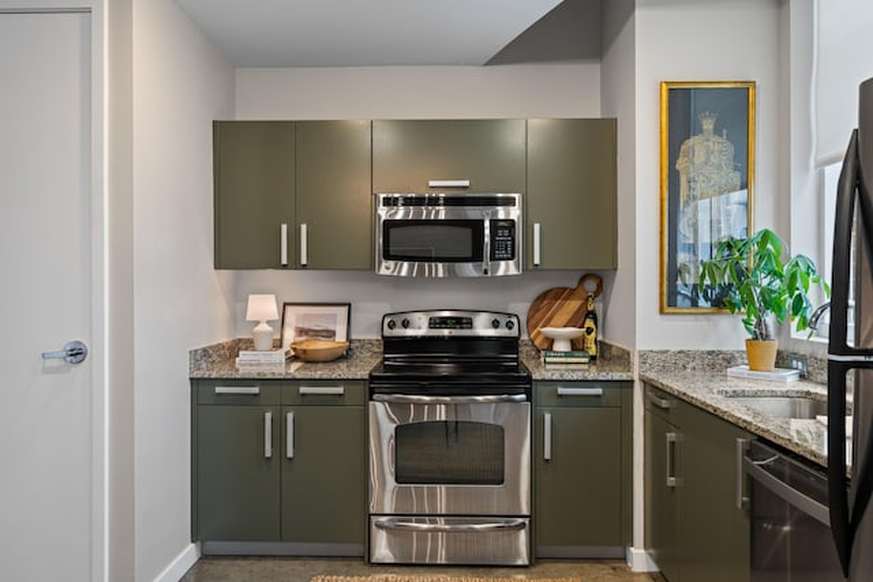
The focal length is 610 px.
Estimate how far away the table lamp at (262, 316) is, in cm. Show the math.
Opposite edges: (262, 293), (262, 351)
Real span ~ 29.3 cm
Apparent span = 351 - 293 = 58 px
Depth = focal length * real span / apparent span = 610 * 29.3 / 58 = 308.2 cm
